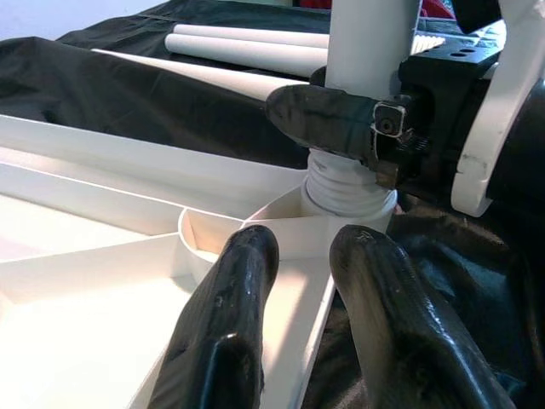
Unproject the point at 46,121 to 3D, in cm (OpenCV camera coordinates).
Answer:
(-21.2, -7.6, 31.7)

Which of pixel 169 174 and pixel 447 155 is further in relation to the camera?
pixel 169 174

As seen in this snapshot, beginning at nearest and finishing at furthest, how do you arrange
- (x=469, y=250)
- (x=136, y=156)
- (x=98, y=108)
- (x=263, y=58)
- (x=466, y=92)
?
(x=466, y=92), (x=469, y=250), (x=136, y=156), (x=98, y=108), (x=263, y=58)

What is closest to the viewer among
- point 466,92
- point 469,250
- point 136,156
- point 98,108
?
point 466,92

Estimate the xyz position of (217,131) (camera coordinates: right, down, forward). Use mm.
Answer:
(-48, -60, 288)

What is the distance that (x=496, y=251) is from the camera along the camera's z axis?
0.634ft

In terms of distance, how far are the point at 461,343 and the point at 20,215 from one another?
10.10 inches

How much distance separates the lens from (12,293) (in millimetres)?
167

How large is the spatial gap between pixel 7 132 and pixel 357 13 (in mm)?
292

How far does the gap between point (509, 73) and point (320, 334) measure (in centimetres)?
12.0

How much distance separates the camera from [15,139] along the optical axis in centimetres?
28.2

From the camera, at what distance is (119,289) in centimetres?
17.7

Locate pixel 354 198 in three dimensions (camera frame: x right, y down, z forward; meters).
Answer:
(0.041, -0.003, 0.181)

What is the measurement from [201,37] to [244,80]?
23.6 cm

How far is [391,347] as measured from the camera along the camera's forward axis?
0.062m

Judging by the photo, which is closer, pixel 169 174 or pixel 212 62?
pixel 169 174

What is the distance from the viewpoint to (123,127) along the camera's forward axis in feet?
0.987

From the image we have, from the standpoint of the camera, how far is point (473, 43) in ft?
0.452

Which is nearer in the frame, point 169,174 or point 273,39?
point 169,174

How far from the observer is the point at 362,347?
0.258 ft

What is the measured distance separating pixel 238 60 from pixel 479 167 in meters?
0.373

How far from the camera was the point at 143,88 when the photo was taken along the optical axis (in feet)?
1.096

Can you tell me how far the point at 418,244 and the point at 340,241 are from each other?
0.120 metres
